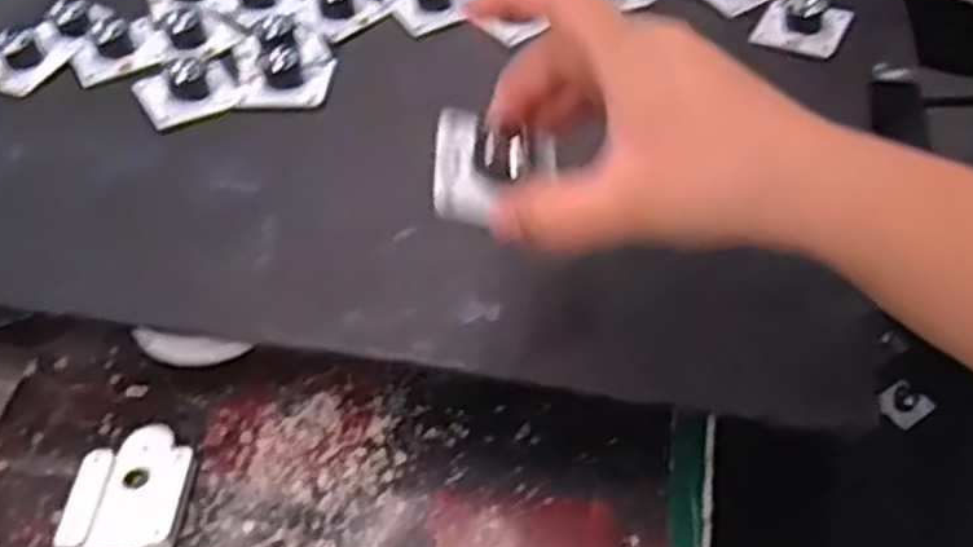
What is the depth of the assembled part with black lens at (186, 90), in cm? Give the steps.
Endpoints: (140, 107), (235, 78)
Real size ≈ 4.8 cm
Size in pixels = √((235 − 140)² + (107 − 78)²) = 99 px
Focal length ≈ 1000 px
Distance from the camera = focal length × real size / size in pixels = 1000 × 4.8 / 99 = 48.5 cm
